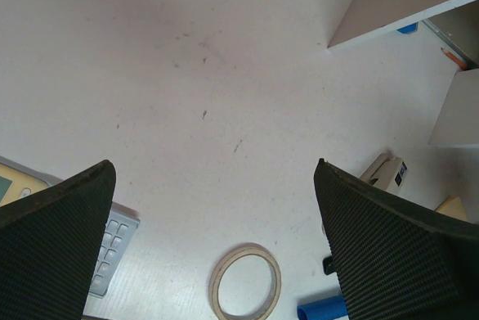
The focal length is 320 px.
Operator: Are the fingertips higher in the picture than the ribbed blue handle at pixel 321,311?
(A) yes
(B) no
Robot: A
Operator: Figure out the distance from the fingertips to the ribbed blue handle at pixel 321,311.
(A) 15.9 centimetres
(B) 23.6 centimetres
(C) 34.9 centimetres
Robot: C
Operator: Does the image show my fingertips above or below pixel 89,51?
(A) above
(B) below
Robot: B
